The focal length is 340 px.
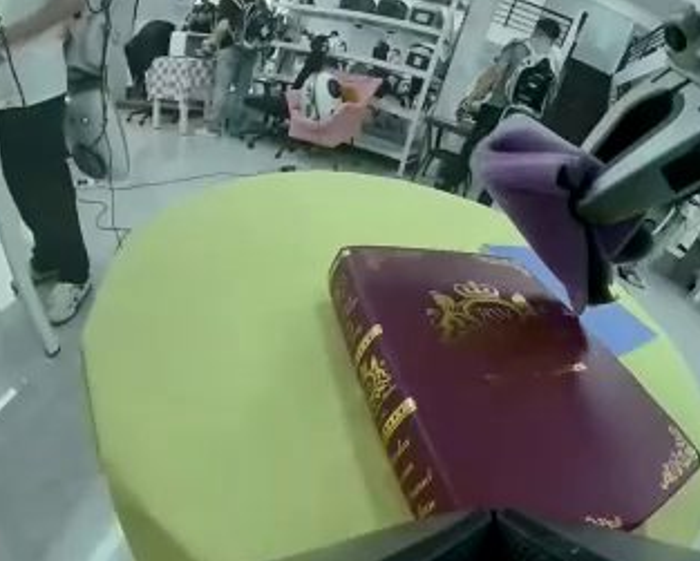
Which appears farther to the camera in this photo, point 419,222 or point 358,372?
point 419,222

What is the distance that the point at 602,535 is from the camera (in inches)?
2.17

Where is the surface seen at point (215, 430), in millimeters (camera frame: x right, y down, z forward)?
(-70, 70, 165)

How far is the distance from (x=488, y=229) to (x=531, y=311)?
290 millimetres

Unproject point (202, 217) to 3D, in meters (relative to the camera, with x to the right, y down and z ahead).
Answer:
(-0.146, -0.063, 0.354)

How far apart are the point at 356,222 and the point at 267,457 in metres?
0.285

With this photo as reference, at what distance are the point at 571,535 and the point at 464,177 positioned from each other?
3.414 metres

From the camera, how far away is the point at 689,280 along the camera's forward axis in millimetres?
2595

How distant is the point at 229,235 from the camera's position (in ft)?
1.082

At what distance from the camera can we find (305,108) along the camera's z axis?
10.664 ft

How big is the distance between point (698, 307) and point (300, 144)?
4.825 meters

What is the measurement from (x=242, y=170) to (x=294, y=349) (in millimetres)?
3044

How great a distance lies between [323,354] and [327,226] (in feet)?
0.619

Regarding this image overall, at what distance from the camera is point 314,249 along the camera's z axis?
1.078 ft

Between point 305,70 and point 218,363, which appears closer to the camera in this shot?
point 218,363

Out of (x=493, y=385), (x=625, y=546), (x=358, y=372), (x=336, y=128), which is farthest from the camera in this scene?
(x=336, y=128)

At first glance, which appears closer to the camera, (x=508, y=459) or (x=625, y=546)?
(x=625, y=546)

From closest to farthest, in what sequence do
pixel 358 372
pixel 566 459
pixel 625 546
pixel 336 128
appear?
pixel 625 546 → pixel 566 459 → pixel 358 372 → pixel 336 128

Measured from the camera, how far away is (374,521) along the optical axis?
0.126 meters

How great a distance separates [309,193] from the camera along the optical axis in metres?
0.449

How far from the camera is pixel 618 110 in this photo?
0.545ft

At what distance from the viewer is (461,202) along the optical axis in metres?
0.557

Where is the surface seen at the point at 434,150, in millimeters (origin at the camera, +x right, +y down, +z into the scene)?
(865, -1475, 3700)
